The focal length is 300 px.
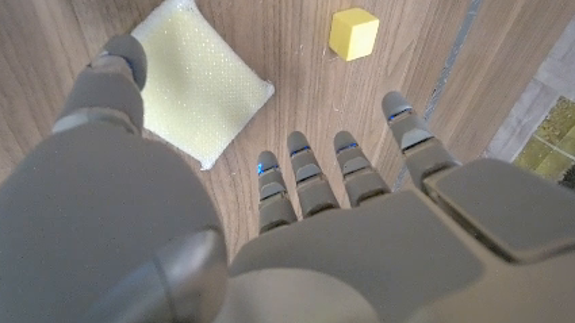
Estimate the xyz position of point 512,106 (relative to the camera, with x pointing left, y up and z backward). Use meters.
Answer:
(-0.402, 0.095, -0.572)

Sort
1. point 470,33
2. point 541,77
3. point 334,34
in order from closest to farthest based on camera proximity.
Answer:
point 334,34
point 470,33
point 541,77

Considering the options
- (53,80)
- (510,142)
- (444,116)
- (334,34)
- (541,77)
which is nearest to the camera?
(53,80)

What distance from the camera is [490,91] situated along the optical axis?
486 mm

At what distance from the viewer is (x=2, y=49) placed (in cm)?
13.8

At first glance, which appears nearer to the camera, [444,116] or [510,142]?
[444,116]

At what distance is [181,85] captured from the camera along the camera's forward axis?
0.603ft

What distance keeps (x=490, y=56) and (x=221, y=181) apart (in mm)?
383

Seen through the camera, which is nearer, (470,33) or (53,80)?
(53,80)

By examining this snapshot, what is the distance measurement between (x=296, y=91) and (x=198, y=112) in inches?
3.77

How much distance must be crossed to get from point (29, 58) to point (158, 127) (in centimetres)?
7.7

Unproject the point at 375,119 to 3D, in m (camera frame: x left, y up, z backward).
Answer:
(-0.102, 0.047, -0.362)

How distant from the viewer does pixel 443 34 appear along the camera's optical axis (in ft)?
1.074

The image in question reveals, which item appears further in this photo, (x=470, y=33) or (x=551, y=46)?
(x=551, y=46)

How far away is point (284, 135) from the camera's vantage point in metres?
0.294

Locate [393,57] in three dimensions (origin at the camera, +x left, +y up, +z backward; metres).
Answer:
(-0.104, 0.097, -0.306)

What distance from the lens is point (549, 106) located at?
1.747 feet

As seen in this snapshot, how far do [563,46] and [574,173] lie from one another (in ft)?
0.637

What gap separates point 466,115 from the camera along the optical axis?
494mm

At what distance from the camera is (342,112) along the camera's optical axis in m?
0.320

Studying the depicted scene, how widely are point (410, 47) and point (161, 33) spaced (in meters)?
0.253

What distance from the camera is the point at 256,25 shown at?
0.668 ft

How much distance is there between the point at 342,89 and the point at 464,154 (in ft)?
1.390
